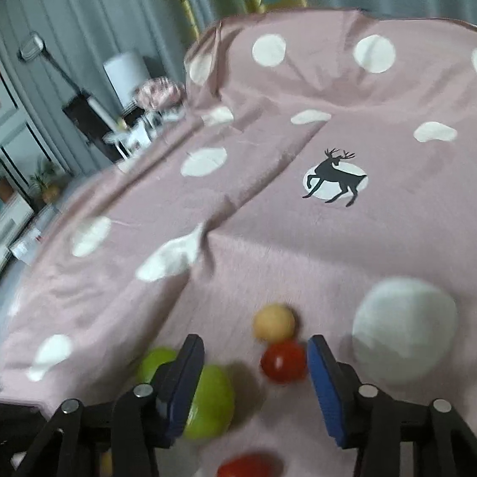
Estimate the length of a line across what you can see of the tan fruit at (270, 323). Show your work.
Physical size ≈ 2.9 cm
Edges: (252, 327), (297, 319)
Size in the image = √((297 - 252)² + (327 - 319)²) = 46 px
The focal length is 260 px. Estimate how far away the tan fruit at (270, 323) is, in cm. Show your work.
Distance from the camera = focal length × physical size / size in the image = 260 × 2.9 / 46 = 16.4 cm
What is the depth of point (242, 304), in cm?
19.5
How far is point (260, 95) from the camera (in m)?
0.407
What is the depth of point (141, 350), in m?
0.172
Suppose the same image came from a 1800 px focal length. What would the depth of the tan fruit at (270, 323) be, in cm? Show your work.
Distance from the camera = focal length × physical size / size in the image = 1800 × 2.9 / 46 = 113.5 cm
